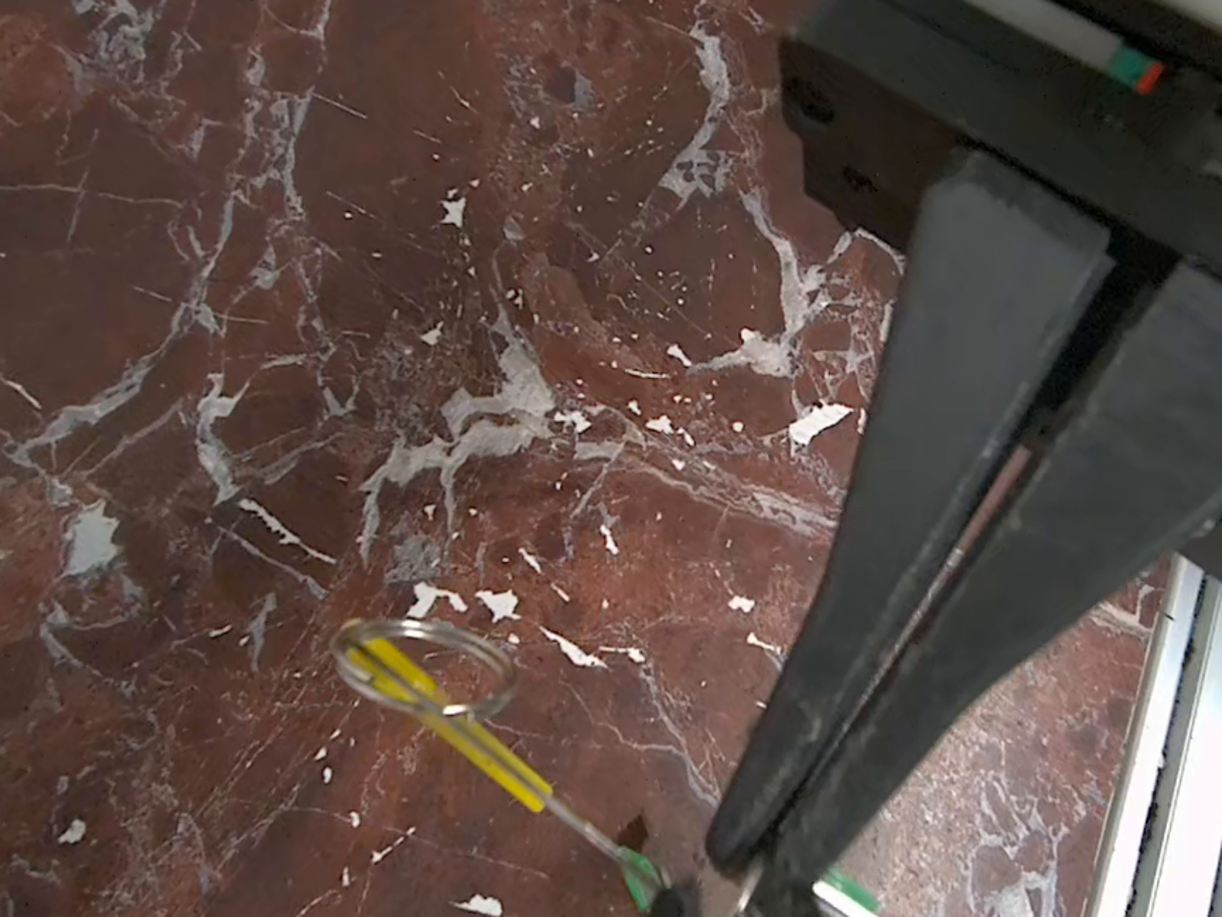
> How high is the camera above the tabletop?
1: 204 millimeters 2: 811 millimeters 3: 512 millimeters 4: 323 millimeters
4: 323 millimeters
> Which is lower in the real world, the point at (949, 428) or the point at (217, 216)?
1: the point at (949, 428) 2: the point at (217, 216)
2: the point at (217, 216)
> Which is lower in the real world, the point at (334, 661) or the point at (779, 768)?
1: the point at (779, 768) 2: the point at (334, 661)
2: the point at (334, 661)
